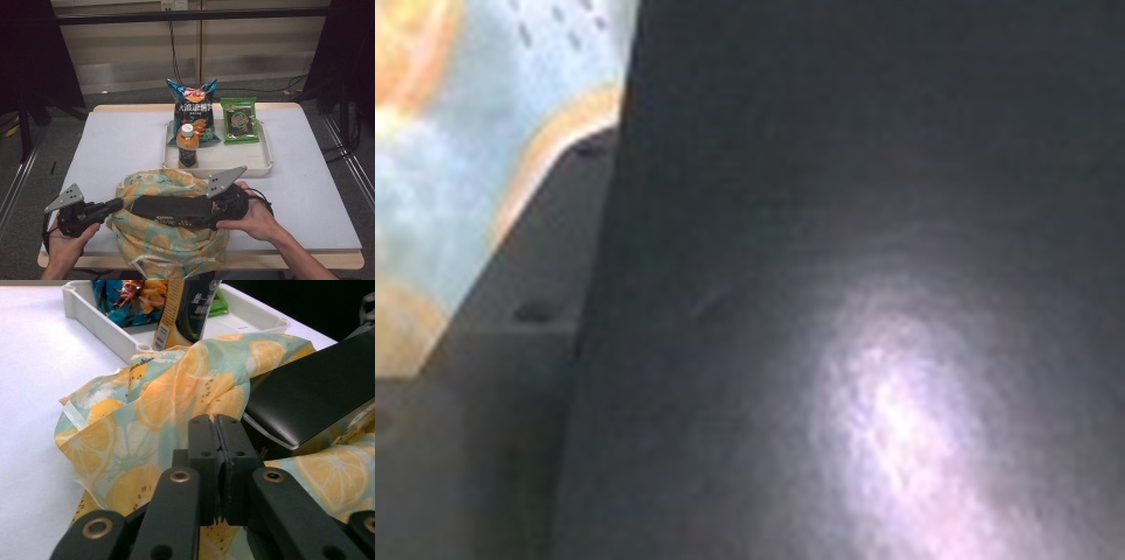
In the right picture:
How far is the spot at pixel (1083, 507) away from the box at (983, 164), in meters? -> 0.024 m
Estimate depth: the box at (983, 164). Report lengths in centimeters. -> 7.7 cm
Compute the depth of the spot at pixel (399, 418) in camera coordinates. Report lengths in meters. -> 0.072 m
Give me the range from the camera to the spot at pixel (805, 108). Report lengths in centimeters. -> 8.0 cm
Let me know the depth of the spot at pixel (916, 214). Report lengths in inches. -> 3.0 in
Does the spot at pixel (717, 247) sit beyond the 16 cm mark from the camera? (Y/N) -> N
